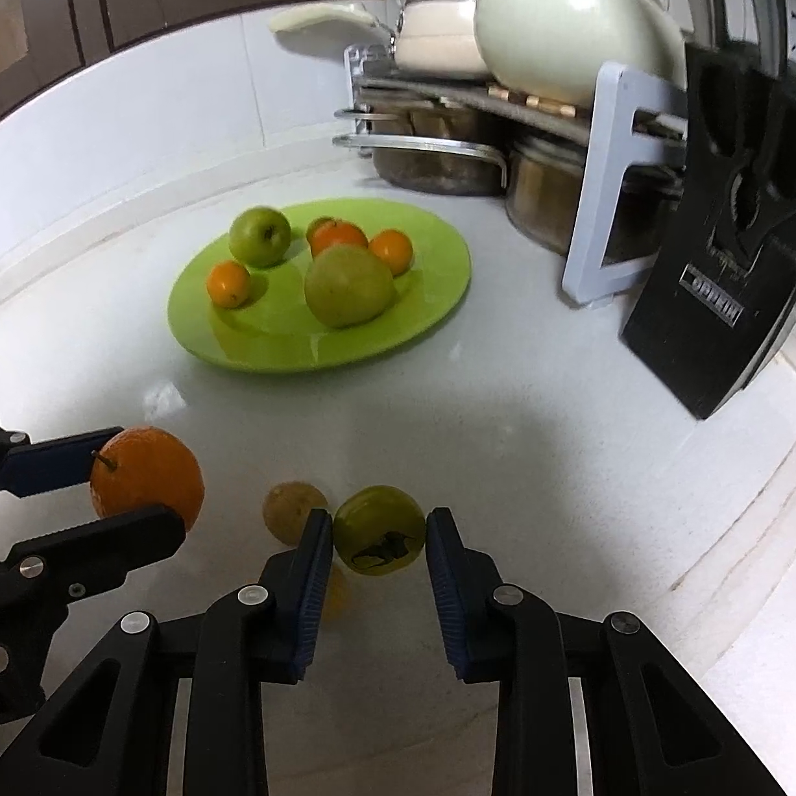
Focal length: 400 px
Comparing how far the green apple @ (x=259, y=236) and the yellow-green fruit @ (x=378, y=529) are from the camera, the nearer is the yellow-green fruit.
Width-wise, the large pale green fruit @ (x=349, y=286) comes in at 2.0in.
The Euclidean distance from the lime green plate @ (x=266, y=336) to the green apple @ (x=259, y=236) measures 3.6in.
